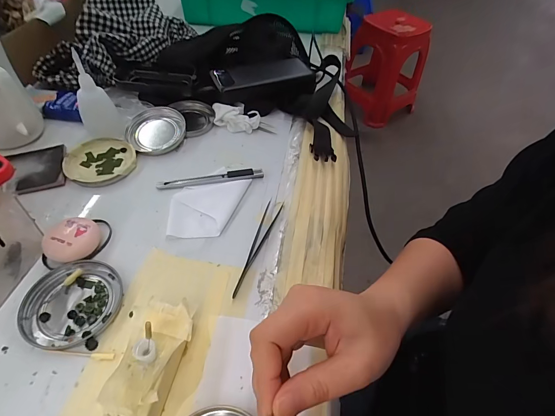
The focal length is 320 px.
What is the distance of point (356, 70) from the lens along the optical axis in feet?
6.740

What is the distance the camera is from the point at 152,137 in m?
0.434

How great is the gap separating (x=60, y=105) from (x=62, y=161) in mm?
106

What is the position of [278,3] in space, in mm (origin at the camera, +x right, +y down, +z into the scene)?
(2, -401, 629)

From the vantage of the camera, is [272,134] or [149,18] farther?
[149,18]

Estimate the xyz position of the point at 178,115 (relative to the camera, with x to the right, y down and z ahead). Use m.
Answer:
(-0.137, -0.129, 0.445)

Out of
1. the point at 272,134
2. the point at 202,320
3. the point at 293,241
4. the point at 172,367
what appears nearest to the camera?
the point at 172,367

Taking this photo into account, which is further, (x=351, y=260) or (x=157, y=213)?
(x=351, y=260)

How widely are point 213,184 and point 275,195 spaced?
75mm

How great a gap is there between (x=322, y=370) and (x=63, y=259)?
25.4cm

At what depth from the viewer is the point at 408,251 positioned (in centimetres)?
35.8

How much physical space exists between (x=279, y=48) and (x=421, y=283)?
17.94 inches

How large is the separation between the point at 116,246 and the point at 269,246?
0.509 ft

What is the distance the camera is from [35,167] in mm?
380

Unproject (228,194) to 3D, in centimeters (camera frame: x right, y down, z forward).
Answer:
(-5.8, -1.5, 37.6)

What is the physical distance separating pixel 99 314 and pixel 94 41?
0.378 metres

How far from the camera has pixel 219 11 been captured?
0.674 meters

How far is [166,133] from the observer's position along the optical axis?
17.24 inches

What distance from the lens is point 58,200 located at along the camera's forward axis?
36.0 cm

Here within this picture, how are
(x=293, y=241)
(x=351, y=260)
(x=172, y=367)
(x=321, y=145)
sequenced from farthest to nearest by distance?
(x=351, y=260) → (x=321, y=145) → (x=293, y=241) → (x=172, y=367)

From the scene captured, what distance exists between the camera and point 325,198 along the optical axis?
1.246ft

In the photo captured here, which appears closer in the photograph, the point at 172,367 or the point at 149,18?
the point at 172,367

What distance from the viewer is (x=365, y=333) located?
20.3cm
